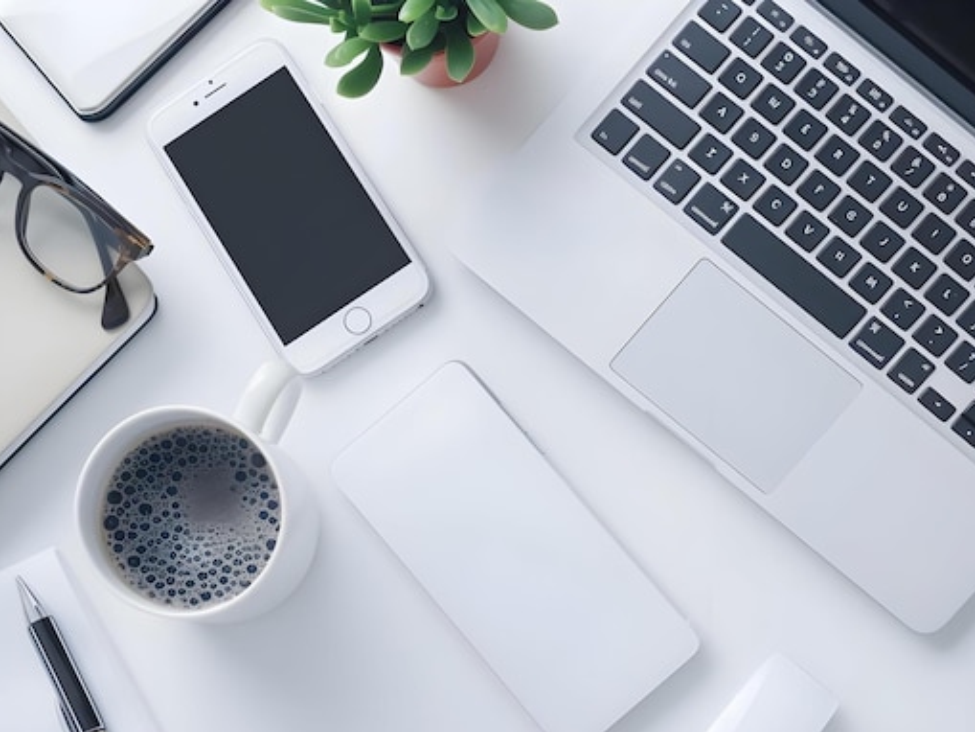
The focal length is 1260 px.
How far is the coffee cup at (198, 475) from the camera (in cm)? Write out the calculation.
Opposite edges: (263, 365), (261, 614)
True size across the view ≈ 14.4 cm
Size in the image = √((263 − 261)² + (614 − 365)²) = 249 px
Distance from the camera = focal length × true size / size in the image = 1260 × 14.4 / 249 = 72.9 cm
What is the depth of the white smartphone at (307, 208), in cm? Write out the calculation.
Opposite edges: (209, 77), (374, 339)
True size across the view ≈ 19.4 cm
Size in the image = √((374 − 209)² + (339 − 77)²) = 310 px
Distance from the camera = focal length × true size / size in the image = 1260 × 19.4 / 310 = 78.9 cm
